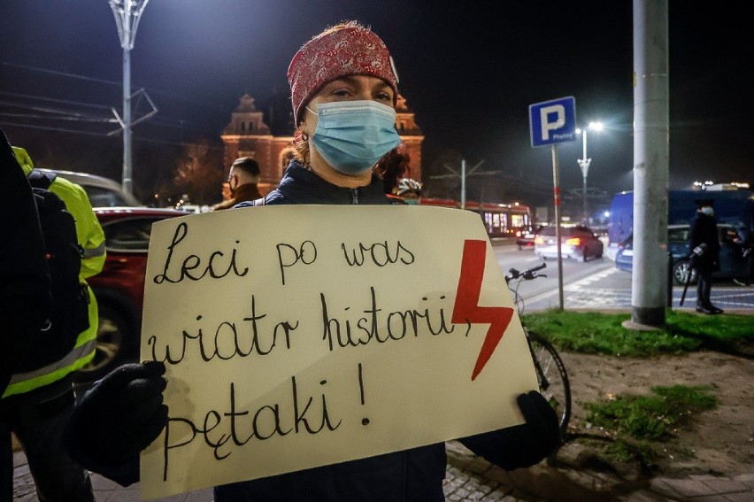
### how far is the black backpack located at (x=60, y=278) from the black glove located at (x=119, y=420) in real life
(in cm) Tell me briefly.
About 58.9 cm, straight-line.

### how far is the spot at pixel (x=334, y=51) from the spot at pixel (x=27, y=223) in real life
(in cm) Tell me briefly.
About 63.9 cm, straight-line.

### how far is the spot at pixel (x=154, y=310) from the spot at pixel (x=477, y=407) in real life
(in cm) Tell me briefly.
About 55.0 cm, straight-line.

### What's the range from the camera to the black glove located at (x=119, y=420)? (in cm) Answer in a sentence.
It's roughly 75.5 cm from the lens.

